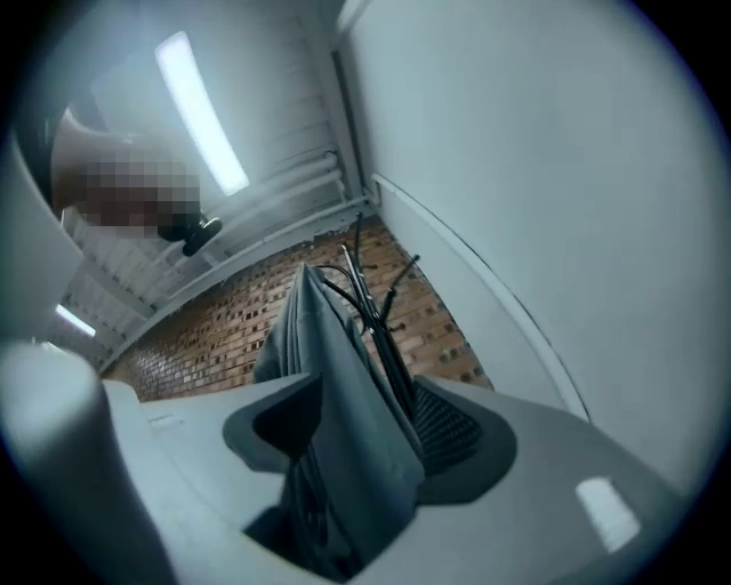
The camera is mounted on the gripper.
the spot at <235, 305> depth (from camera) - 1.2 m
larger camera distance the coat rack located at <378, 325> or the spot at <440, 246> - the spot at <440, 246>
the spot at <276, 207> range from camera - 1.5 m
